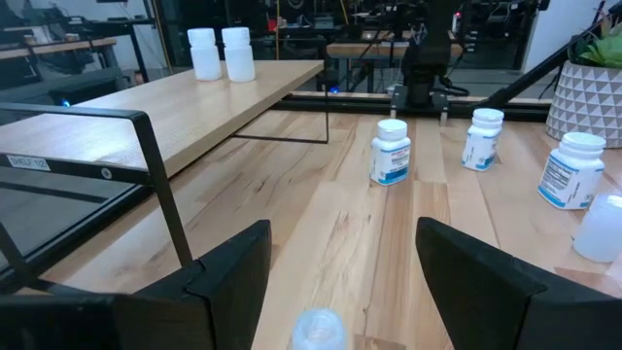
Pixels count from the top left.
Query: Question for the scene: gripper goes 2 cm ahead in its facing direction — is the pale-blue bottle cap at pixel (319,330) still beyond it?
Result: yep
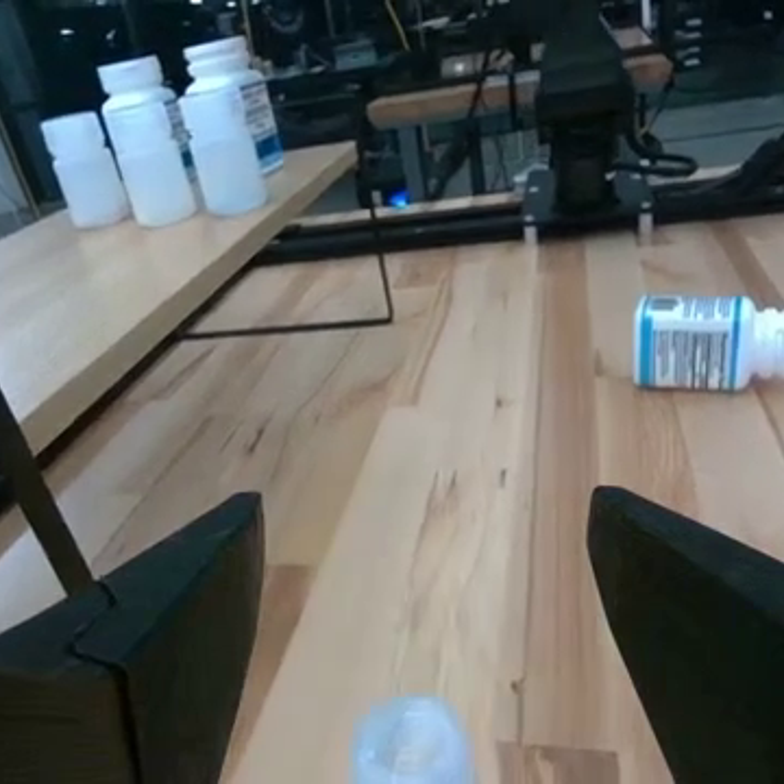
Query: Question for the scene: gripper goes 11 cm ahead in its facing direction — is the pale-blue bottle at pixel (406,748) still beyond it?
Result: nope
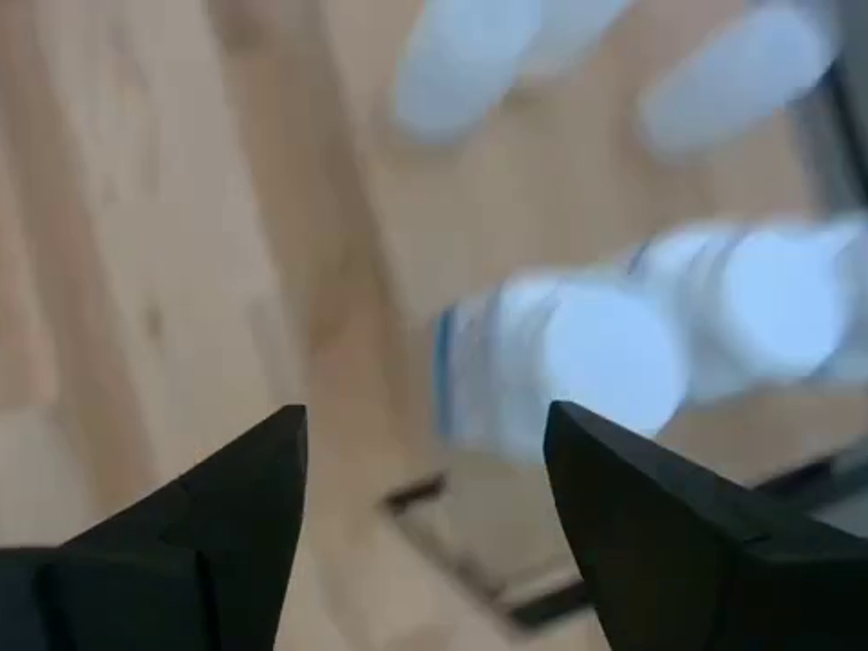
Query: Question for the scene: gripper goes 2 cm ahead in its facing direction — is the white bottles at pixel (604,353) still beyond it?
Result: yep
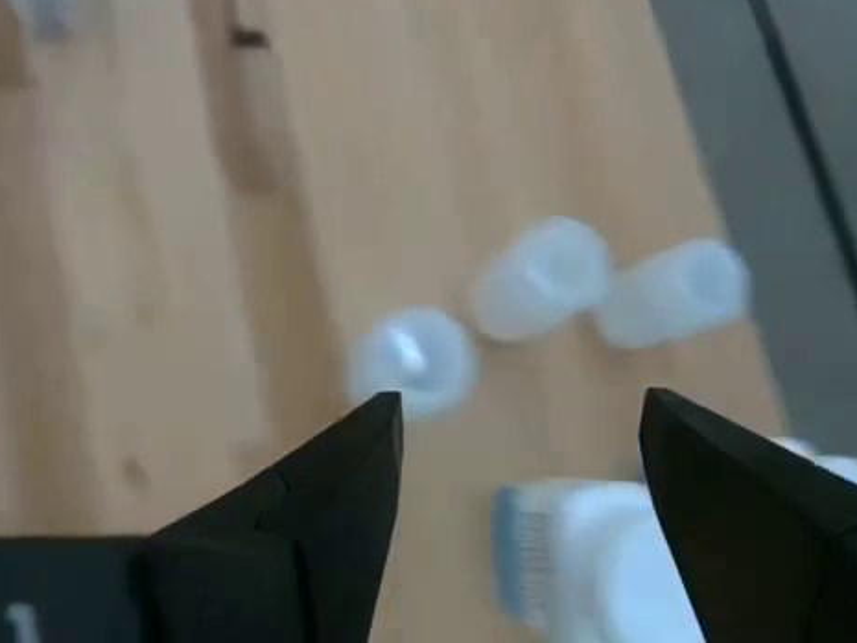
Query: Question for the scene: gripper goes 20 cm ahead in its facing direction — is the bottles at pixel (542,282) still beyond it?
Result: nope
